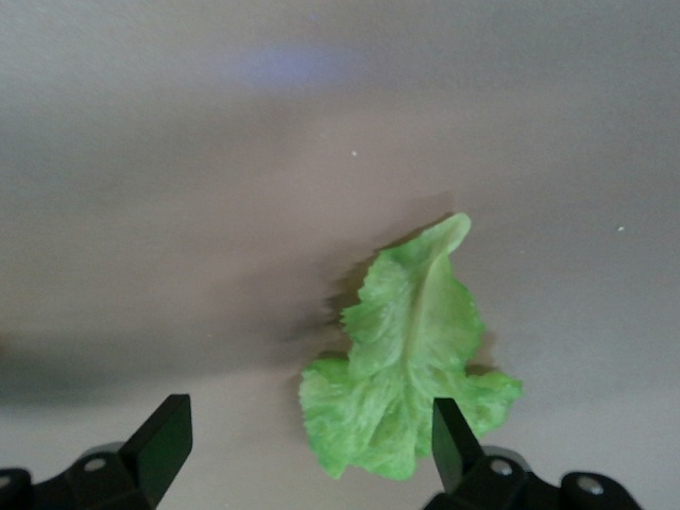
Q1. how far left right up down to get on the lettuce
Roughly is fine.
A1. right: 4 cm / up: 1 cm

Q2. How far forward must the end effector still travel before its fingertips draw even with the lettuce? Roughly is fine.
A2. 3 cm

